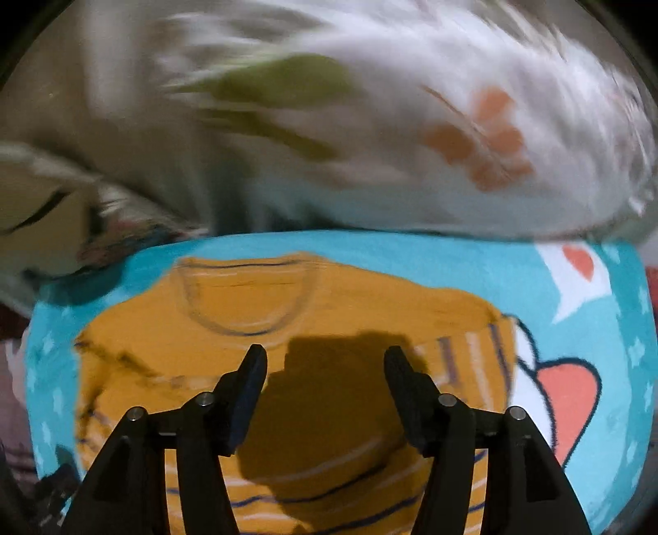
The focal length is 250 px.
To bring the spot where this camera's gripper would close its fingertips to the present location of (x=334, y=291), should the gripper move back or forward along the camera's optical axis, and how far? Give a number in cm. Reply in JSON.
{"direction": "forward", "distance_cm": 5.9}

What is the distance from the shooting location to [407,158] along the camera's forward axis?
0.518 feet

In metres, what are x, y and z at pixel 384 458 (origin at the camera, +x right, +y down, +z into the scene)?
(0.037, 0.109, 0.126)

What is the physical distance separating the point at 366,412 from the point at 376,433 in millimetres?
16

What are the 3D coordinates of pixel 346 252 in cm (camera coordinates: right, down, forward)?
(1.8, -2.6, 21.5)

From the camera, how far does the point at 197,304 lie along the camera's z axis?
197 mm

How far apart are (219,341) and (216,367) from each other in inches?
0.80

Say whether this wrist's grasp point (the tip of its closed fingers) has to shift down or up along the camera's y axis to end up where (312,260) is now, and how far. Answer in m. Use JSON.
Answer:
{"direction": "up", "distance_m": 0.055}

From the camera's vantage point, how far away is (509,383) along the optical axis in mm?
147

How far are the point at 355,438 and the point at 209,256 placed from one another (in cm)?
20.4

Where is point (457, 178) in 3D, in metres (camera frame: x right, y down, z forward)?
(0.104, -0.083, 0.167)

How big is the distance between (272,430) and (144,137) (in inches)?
11.39

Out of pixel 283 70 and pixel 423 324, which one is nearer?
pixel 283 70

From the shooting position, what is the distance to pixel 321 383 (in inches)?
6.22

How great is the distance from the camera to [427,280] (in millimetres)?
207

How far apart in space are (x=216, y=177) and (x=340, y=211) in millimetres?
134

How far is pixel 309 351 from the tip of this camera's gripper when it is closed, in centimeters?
4.5

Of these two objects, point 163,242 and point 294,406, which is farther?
point 163,242

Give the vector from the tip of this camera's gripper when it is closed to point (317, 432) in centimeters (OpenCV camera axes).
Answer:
(-0.6, 5.6, 0.8)

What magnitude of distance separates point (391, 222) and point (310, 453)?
0.689ft

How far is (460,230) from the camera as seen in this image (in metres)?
0.23

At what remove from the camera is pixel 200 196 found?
25.2 cm

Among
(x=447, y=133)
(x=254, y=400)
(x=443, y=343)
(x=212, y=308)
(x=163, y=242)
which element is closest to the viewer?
(x=254, y=400)

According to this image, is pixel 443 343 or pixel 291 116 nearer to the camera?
pixel 291 116

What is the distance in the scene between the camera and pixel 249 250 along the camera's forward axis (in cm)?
22.6

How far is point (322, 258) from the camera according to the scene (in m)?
0.21

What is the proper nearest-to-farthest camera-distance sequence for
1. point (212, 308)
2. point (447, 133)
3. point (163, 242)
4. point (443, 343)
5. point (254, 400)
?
point (254, 400) < point (447, 133) < point (443, 343) < point (212, 308) < point (163, 242)
